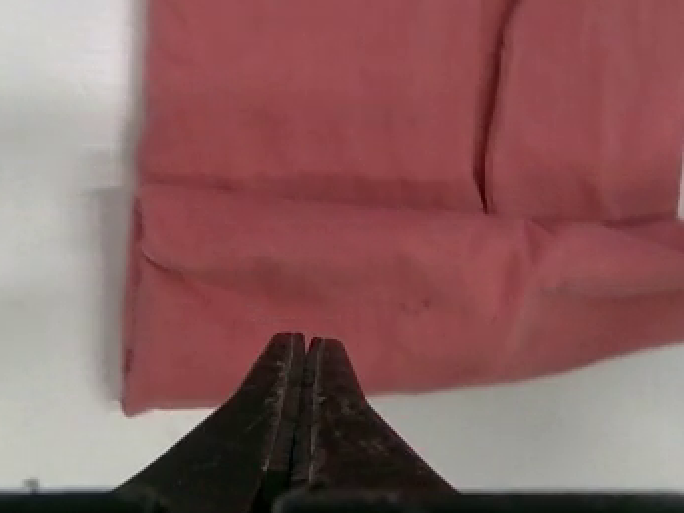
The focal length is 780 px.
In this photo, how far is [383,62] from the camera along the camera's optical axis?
0.29 metres

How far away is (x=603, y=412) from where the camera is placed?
0.38 m

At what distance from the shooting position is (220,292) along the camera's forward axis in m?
0.26

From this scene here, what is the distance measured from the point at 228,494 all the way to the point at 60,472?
22.3 cm

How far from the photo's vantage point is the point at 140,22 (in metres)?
0.26

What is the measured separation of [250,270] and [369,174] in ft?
0.20

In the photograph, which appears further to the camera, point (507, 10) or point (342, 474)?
point (507, 10)

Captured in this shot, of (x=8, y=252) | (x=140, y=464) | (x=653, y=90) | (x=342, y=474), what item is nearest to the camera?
(x=342, y=474)

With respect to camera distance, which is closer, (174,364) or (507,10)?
(174,364)

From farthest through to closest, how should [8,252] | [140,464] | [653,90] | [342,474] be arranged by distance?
[653,90] → [140,464] → [8,252] → [342,474]

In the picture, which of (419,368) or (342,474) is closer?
(342,474)

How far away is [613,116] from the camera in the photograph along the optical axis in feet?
1.12

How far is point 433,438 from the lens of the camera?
339 mm

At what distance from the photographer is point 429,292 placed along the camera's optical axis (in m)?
0.29

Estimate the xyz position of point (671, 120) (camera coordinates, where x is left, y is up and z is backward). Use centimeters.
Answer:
(-15.2, 6.2, -36.0)

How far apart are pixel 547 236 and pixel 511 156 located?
0.119 ft

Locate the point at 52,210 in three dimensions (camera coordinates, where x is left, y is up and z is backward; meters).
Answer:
(0.096, 0.015, -0.259)

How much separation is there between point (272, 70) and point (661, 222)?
195mm

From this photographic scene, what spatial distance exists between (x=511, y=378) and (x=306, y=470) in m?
0.26

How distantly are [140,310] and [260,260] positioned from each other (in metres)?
0.04

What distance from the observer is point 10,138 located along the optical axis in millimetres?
250

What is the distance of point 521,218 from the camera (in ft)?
1.04

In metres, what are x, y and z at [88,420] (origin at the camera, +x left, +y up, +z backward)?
(0.090, -0.058, -0.275)
